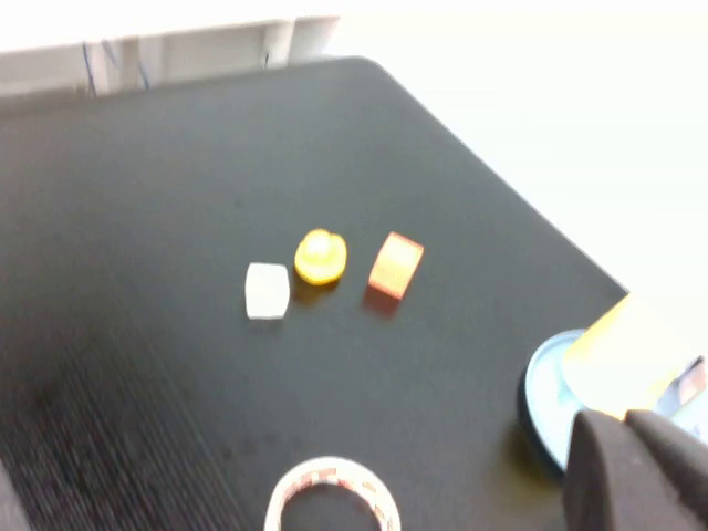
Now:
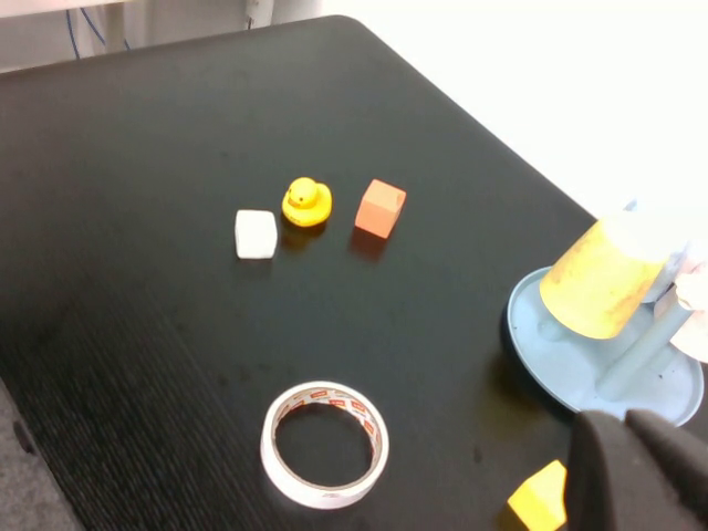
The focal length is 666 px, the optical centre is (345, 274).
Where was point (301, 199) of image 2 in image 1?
[315, 254]
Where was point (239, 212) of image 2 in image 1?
[251, 266]
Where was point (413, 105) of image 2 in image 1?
[430, 153]
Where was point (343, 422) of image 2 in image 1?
[352, 505]
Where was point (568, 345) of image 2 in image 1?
hidden
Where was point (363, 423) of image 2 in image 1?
[373, 507]
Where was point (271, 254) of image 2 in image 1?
[282, 315]
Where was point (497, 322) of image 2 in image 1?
[514, 392]
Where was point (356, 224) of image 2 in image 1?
[371, 281]
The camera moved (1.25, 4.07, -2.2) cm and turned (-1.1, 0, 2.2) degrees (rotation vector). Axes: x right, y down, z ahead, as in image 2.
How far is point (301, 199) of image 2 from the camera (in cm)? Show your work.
In image 1: (315, 254)
Lens distortion: small
Corrected for the turn = (315, 254) rotated by (1.1, 0, -2.2) degrees = (314, 242)
Shift in y = 242 - 199 = 43 px
Pixels from centre = 242 - 274 = -32 px
Depth = (focal length * move down - pixels from centre * move ahead) / shift = (666 * 4.07 - (-32) * (-2.2)) / 43 = (2710.62 - 70.4) / 43 = 2640.22 / 43 = 61.4 cm
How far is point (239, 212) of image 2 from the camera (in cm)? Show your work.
In image 1: (251, 266)
Lens distortion: small
Corrected for the turn = (251, 266) rotated by (1.1, 0, -2.2) degrees = (250, 257)
Shift in y = 257 - 212 = 45 px
Pixels from centre = 257 - 274 = -17 px
Depth = (focal length * move down - pixels from centre * move ahead) / shift = (666 * 4.07 - (-17) * (-2.2)) / 45 = (2710.62 - 37.4) / 45 = 2673.22 / 45 = 59.4 cm
